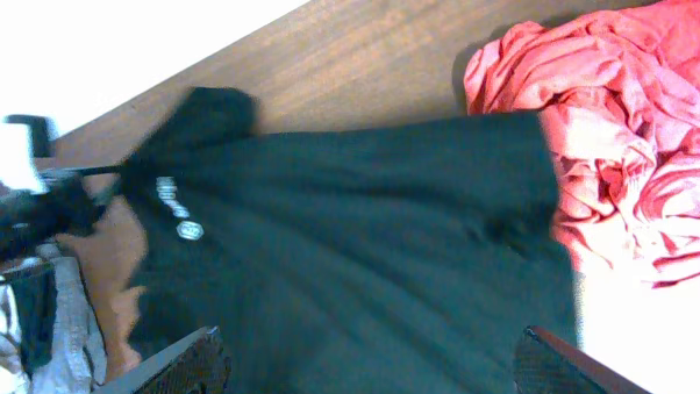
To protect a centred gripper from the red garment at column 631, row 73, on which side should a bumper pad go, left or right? right
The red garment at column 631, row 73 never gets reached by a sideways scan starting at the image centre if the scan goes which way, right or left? left
